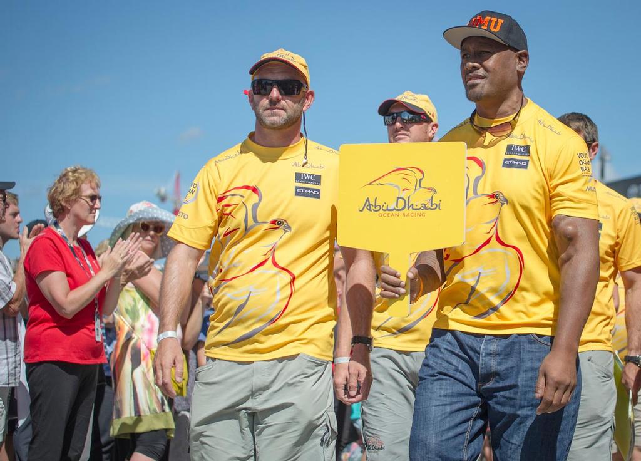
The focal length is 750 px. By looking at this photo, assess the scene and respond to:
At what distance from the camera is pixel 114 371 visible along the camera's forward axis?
6.03 metres

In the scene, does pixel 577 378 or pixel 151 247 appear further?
pixel 151 247

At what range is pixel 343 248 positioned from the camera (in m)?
4.20

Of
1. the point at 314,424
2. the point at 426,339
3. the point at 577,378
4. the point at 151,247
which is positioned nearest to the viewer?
the point at 577,378

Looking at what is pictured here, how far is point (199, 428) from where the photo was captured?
398 centimetres

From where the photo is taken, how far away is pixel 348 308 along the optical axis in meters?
4.07

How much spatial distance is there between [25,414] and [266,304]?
3531mm

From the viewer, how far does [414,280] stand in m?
3.59

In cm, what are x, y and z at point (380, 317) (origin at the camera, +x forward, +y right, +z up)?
(554, 44, -64)

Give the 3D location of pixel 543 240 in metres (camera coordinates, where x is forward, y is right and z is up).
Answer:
(3.40, 1.01, -0.04)

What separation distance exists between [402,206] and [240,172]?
105cm

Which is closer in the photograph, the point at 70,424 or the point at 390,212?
the point at 390,212

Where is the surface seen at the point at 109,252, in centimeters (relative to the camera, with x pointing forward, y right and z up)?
(594, -167, -18)

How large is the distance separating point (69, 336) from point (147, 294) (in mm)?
782

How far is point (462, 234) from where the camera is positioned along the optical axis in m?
3.40

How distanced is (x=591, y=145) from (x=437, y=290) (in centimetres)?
164

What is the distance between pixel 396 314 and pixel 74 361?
312 centimetres

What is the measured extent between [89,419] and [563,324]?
162 inches

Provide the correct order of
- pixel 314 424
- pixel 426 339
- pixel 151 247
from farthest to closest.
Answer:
1. pixel 151 247
2. pixel 426 339
3. pixel 314 424

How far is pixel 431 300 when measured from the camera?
5.45 meters

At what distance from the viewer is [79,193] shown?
20.4 ft

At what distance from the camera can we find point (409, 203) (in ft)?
11.9
